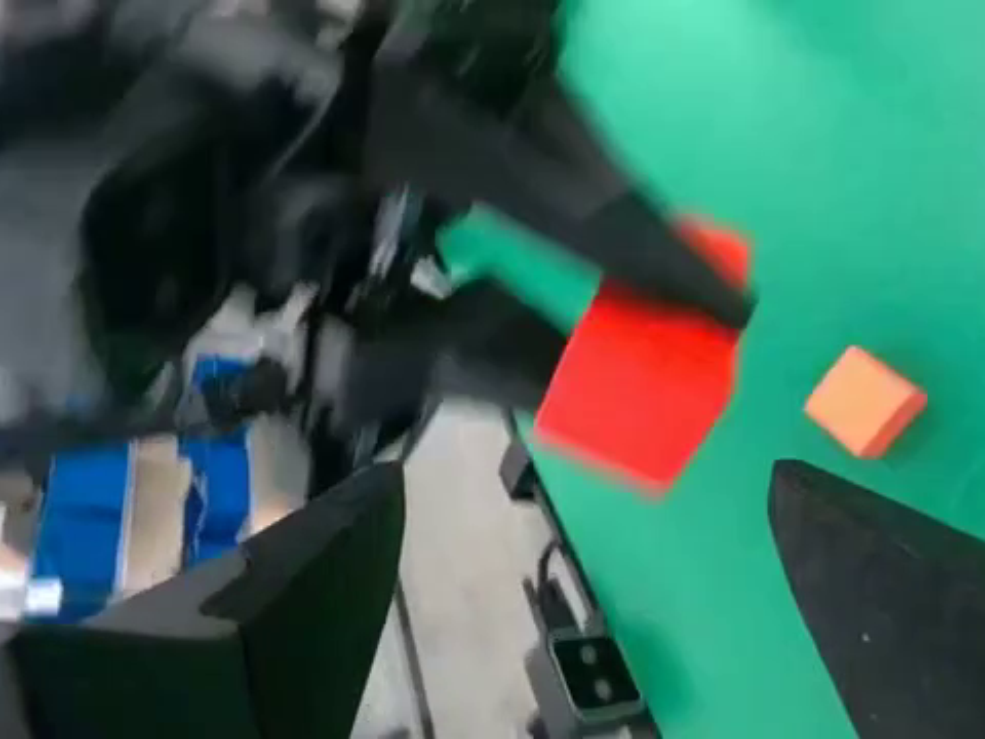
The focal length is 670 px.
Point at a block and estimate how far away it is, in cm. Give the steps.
Position in the image: (867, 401)
Edge pixels: (828, 375), (900, 432)
Apparent size = √((900 - 828)² + (432 - 375)²) = 92 px
Physical size ≈ 3.3 cm
Distance = focal length · physical size / apparent size = 670 · 3.3 / 92 = 24.0 cm
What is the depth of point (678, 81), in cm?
38.9
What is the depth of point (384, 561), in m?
0.094
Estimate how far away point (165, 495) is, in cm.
308.5
